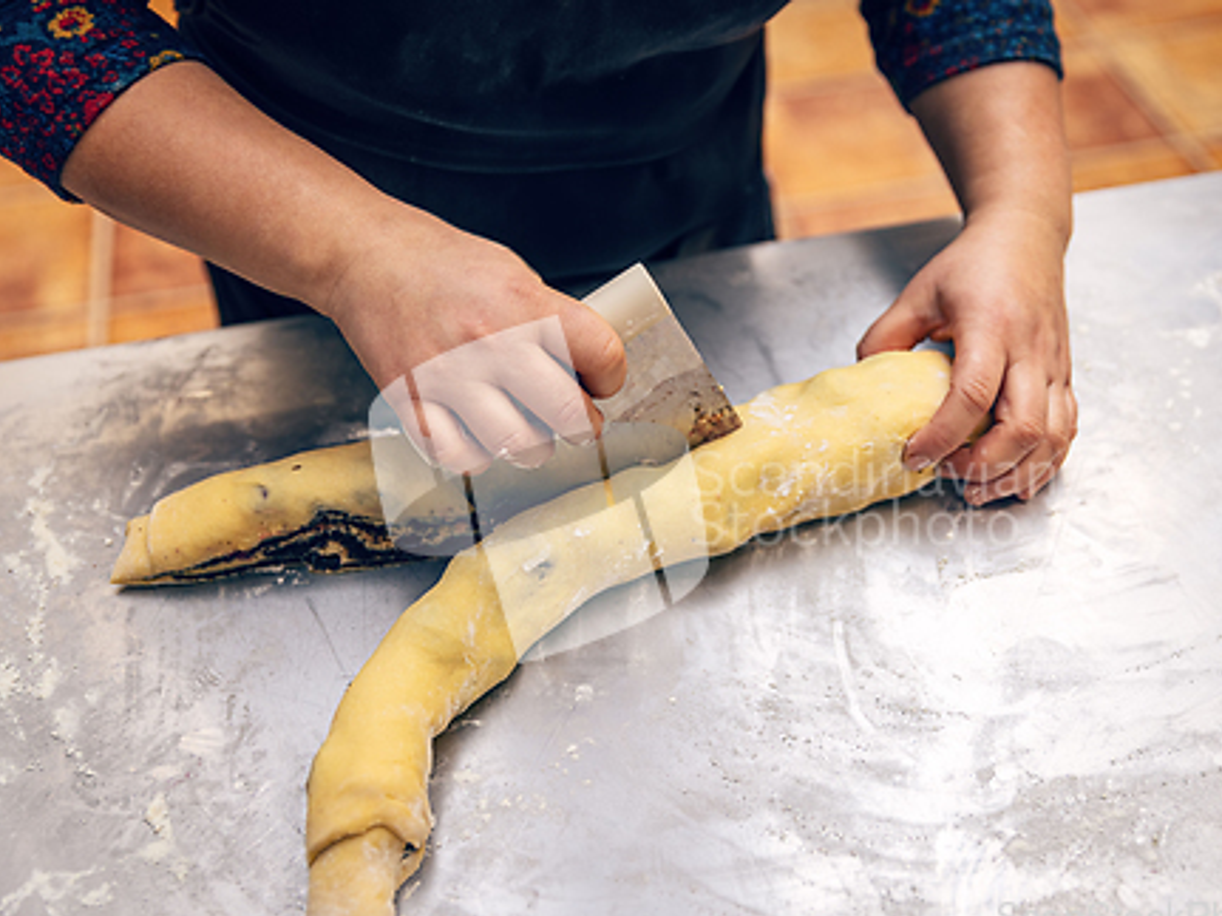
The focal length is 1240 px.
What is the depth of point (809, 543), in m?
0.73
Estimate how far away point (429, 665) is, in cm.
63.8
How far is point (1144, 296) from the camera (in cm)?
85.6
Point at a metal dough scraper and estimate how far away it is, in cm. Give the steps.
Location: (659, 364)
Edges: (613, 279), (704, 440)
Apparent size = √((704 − 613)² + (440 − 279)²) = 185 px
True size ≈ 9.9 cm
Depth = focal length × true size / apparent size = 1240 × 9.9 / 185 = 66.4 cm
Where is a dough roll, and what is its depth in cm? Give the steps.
Location: (568, 568)
Edges: (307, 818), (937, 353)
Apparent size = √((937 − 307)² + (818 − 353)²) = 783 px
True size ≈ 42.2 cm
Depth = focal length × true size / apparent size = 1240 × 42.2 / 783 = 66.8 cm
